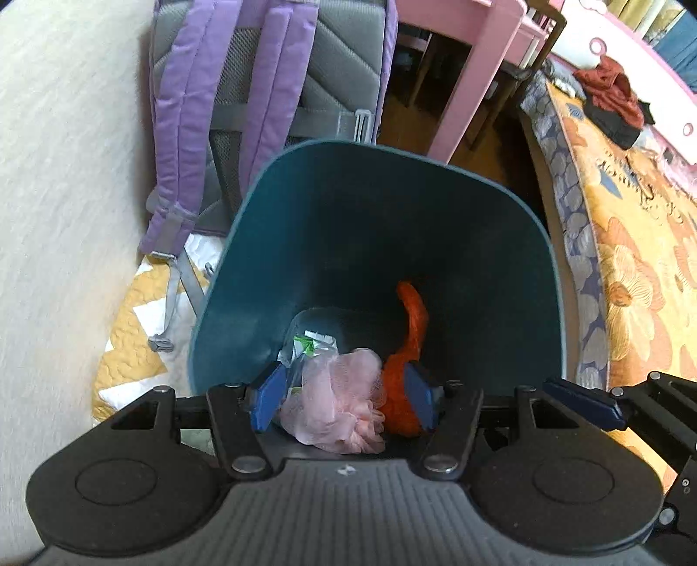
Depth of the yellow quilt at pixel (126, 331) from the viewer, in centimetres? Answer in JSON.
Answer:
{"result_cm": 39.9}
The dark teal trash bin at pixel (436, 183) or the point at (496, 59): which one is nearer the camera? Answer in JSON.
Answer:
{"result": "dark teal trash bin at pixel (436, 183)"}
Can you tell how far the point at (477, 301) is from the camera, in centimetres? Answer in JSON.
Answer:
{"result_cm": 28.7}
How far do you reckon the yellow quilt at pixel (126, 331) is from the dark teal trash bin at pixel (436, 183), in centimetres? Answer in JSON.
Answer:
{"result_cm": 44.8}
Does the gap between the lens and the point at (169, 193) exceed 10 centimeters? Answer in JSON.
Answer:
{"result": true}
How far away from the viewer does the point at (353, 70) sit, in centimetres? Answer in JSON.
Answer:
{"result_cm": 29.4}
Which has the lower depth value, the point at (390, 11) or the point at (146, 369)? Answer in JSON.
Answer:
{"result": "point at (390, 11)"}
